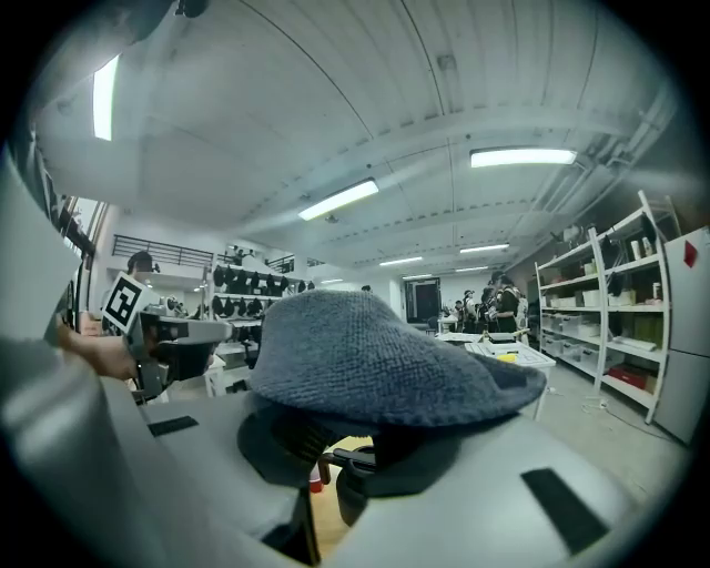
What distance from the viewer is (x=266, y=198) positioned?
2269mm

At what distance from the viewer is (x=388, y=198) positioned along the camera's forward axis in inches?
97.51

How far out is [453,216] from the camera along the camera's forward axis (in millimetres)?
2778

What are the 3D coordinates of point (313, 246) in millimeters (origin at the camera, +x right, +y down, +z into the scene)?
(-1122, -1152, 4352)

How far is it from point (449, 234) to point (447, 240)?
14.04 inches

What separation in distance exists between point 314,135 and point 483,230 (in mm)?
4036

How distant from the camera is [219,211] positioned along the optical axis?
2.34m

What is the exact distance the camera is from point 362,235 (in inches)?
148.45

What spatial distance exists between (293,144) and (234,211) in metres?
1.80

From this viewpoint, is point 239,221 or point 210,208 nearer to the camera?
point 210,208

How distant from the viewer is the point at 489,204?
7.780 ft

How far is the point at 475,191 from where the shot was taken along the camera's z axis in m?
2.10

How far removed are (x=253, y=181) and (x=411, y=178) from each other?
7.056 ft

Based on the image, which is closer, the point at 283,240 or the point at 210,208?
the point at 210,208

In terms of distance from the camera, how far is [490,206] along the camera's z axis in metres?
2.40

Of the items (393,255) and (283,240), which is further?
(393,255)

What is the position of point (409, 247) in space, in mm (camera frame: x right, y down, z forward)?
(1596, -1231, 4731)

